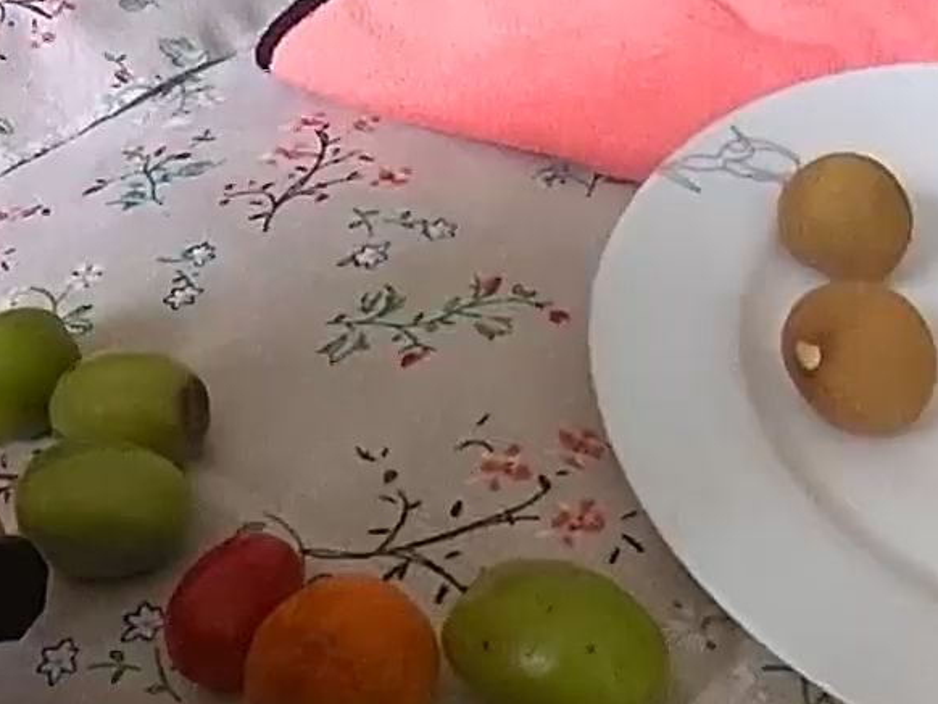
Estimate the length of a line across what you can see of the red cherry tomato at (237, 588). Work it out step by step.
True size ~ 3.0 cm
Opposite edges: (184, 678), (270, 534)
Size in pixels = sqrt((270 - 184)**2 + (678 - 534)**2) = 168 px
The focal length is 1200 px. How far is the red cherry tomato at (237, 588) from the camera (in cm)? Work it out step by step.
Distance from the camera = focal length * true size / size in pixels = 1200 * 3.0 / 168 = 21.4 cm
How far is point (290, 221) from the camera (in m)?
0.309
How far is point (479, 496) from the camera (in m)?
0.234
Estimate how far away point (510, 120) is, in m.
0.303
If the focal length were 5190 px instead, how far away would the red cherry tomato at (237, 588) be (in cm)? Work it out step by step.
Distance from the camera = focal length * true size / size in pixels = 5190 * 3.0 / 168 = 92.7 cm
